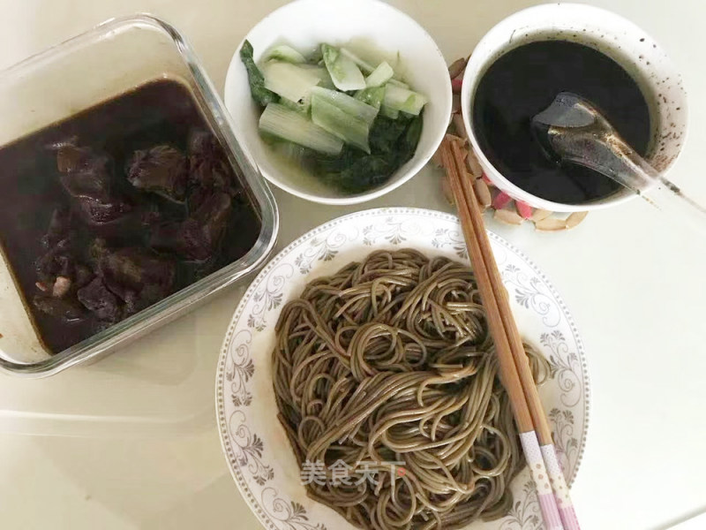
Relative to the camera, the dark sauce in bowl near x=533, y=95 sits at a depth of 0.38 m.
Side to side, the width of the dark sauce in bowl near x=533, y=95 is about 0.09 m.
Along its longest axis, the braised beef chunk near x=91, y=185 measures 0.05 m.
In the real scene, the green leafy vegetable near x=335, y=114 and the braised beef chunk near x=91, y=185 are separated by 0.13 m, point to point.
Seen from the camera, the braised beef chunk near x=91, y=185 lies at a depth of 0.37 m.
